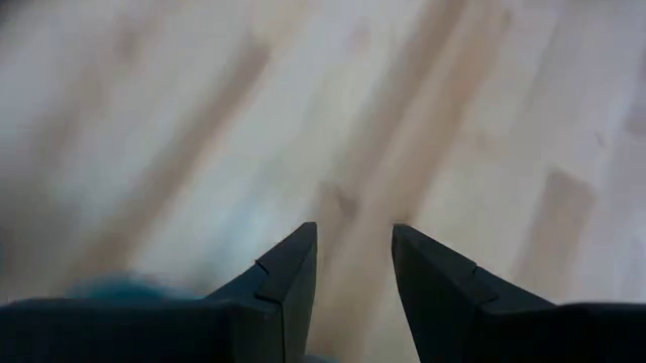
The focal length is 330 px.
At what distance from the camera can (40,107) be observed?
257 mm

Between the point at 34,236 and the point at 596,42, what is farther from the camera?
the point at 596,42

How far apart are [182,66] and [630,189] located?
0.414 m

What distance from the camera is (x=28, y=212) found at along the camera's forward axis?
23.8 cm

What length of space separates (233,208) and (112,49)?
173 millimetres

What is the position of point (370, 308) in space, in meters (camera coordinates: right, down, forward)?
(0.034, 0.093, 0.247)

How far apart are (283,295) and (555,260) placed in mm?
293

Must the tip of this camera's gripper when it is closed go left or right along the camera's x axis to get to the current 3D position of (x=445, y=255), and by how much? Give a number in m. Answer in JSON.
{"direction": "right", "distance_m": 0.019}

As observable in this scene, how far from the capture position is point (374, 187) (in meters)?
0.270

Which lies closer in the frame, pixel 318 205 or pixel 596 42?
pixel 318 205

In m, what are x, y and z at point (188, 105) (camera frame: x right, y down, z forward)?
(-0.115, -0.066, 0.270)

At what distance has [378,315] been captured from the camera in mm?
247

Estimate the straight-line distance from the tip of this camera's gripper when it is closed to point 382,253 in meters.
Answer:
0.156

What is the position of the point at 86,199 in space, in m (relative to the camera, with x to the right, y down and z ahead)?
(-0.181, 0.011, 0.245)

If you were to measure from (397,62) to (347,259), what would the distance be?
0.185m

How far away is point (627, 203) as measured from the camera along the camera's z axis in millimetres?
291

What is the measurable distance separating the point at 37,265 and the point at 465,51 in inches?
15.57

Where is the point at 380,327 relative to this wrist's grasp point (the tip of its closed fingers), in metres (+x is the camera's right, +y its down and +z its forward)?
(0.030, 0.088, 0.135)

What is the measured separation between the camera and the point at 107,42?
0.905ft

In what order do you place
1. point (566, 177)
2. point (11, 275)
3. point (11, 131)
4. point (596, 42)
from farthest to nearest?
point (596, 42) → point (566, 177) → point (11, 131) → point (11, 275)

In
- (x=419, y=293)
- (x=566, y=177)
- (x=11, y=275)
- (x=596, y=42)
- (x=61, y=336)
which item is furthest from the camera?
(x=596, y=42)

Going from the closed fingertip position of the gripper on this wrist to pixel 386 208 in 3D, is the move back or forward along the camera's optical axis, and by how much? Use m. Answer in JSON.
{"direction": "forward", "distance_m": 0.158}

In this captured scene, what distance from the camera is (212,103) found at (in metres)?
0.273

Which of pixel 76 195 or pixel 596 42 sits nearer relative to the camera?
pixel 76 195

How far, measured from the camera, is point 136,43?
27.8cm

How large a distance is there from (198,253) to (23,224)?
0.418 feet

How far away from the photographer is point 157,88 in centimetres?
27.1
